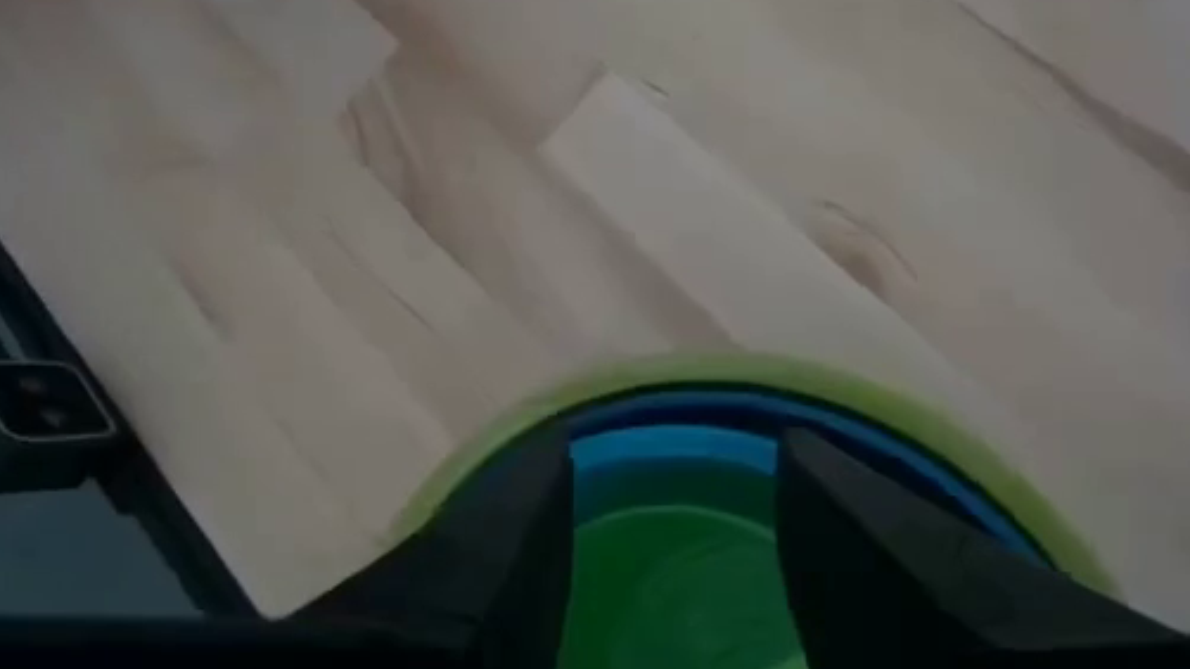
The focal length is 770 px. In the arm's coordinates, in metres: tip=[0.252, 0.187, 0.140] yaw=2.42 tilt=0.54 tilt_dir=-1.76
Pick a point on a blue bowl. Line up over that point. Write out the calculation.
Blue bowl: at (667, 454)
Spot straight below the gripper: (741, 430)
Gap right in the picture ≈ -0.017 m
Gap up in the picture ≈ -0.006 m
Picture right, in the arm's axes = (cos(yaw), sin(yaw)) = (cos(2.42), sin(2.42)) = (-0.751, 0.661)
Picture up, in the arm's axes = (-sin(yaw), cos(yaw)) = (-0.661, -0.751)
Move = gap right × picture right + gap up × picture up = -0.017 × (-0.751, 0.661) + (-0.006) × (-0.661, -0.751) = (0.017, -0.007) m
Goal = tip + move = (0.252, 0.187) + (0.017, -0.007) = (0.269, 0.180) m
Distance to move = √(0.017² + (-0.007)²) = 0.018 m
Lined up already (within 0.02 m)? 0.018 < 0.02, so yes
